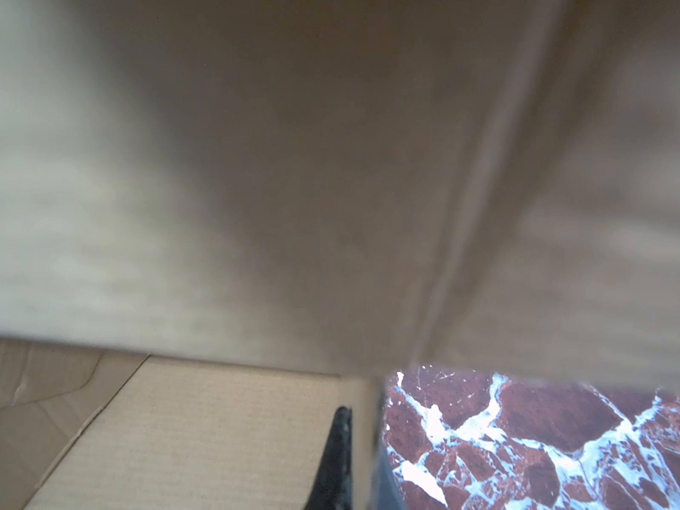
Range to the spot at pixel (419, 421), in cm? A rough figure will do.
The depth of the spot at pixel (419, 421) is 19 centimeters.
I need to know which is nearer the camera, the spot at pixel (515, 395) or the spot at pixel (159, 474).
The nearer to the camera, of the spot at pixel (515, 395) and the spot at pixel (159, 474), is the spot at pixel (159, 474).
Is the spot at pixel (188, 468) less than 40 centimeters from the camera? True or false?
True
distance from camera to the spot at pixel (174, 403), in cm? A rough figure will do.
The distance between the camera and the spot at pixel (174, 403) comes out to 19 centimeters.
